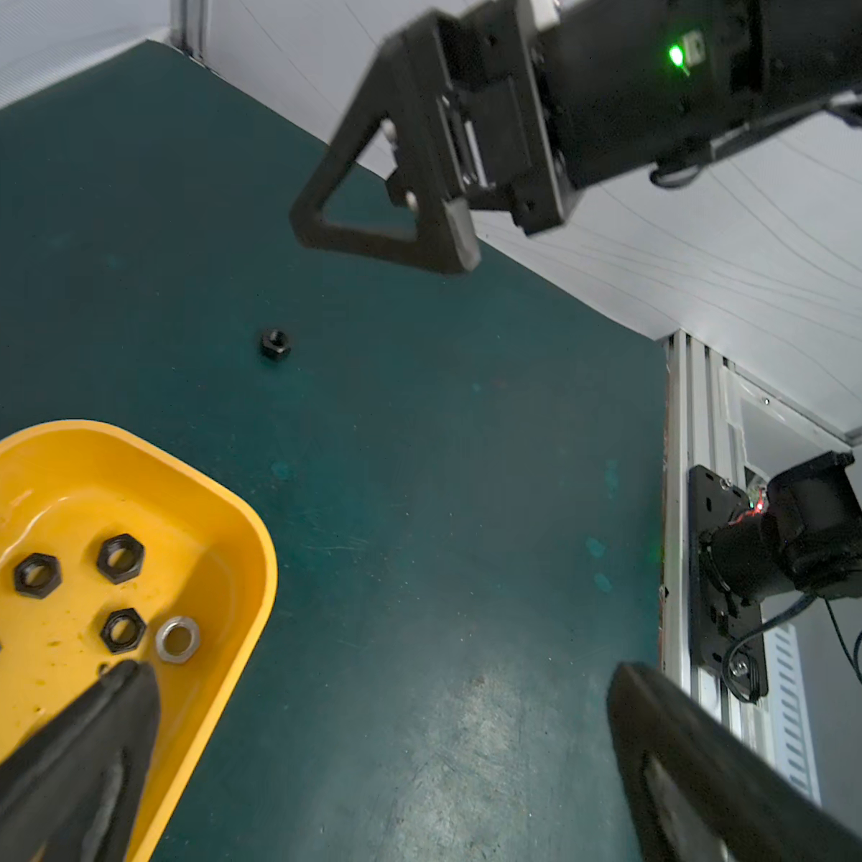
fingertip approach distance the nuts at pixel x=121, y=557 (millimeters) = 164
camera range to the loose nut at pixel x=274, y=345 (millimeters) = 406
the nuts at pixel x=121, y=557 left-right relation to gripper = left
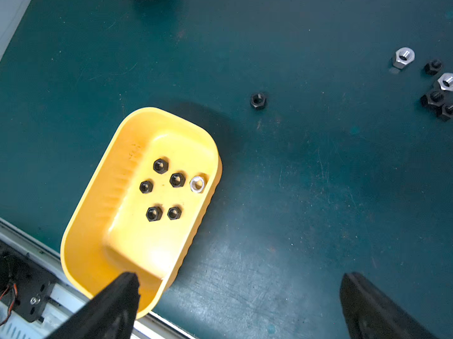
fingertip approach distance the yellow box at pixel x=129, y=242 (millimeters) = 189
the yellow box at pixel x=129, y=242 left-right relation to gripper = left
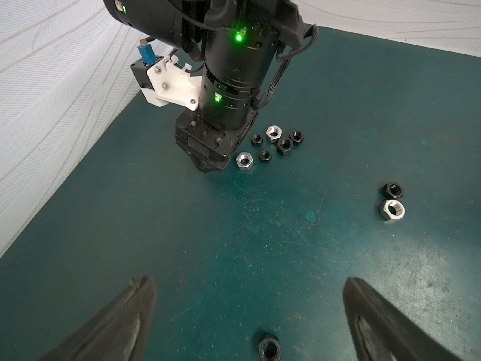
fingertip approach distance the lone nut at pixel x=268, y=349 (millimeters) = 54
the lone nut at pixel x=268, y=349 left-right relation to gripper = right
